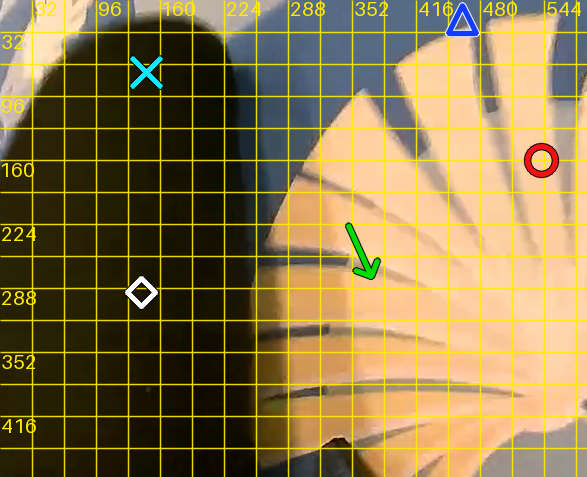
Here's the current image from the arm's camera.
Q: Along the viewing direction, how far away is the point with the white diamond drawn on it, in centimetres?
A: approximately 11.9 centimeters
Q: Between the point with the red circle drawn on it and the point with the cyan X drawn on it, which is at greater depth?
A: the point with the cyan X drawn on it
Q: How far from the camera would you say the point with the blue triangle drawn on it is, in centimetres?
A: approximately 12.5 centimeters
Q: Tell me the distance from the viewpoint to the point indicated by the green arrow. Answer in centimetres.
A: approximately 12.3 centimeters
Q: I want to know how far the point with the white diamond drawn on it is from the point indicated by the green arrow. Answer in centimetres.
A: approximately 5.5 centimeters
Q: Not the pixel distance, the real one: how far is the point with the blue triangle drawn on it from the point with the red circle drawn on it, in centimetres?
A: approximately 4.5 centimeters
